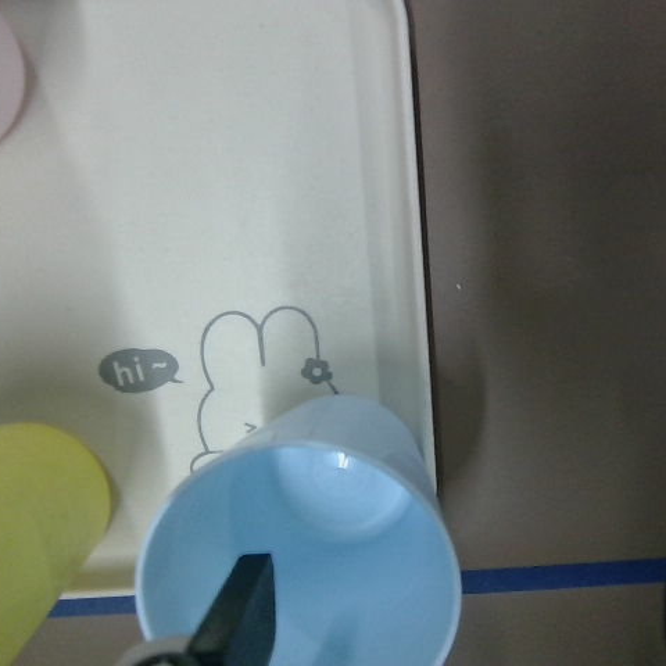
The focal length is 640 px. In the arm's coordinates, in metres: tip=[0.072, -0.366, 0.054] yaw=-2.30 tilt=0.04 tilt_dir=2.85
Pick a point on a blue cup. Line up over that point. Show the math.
Blue cup: at (326, 491)
Spot straight below the gripper: (461, 476)
Offset right in the image ≈ -0.045 m
Offset up in the image ≈ -0.002 m
Image right, in the arm's axes = (cos(yaw), sin(yaw)) = (cos(-2.30), sin(-2.30)) = (-0.666, -0.746)
Image up, in the arm's axes = (-sin(yaw), cos(yaw)) = (0.746, -0.666)
Move = offset right × image right + offset up × image up = -0.045 × (-0.666, -0.746) + (-0.002) × (0.746, -0.666) = (0.028, 0.035) m
Goal = tip + move = (0.072, -0.366) + (0.028, 0.035) = (0.100, -0.331) m
Length of the move = √(0.028² + 0.035²) = 0.045 m
Lined up before moving (within 0.02 m)? 0.045 ≥ 0.02, so no
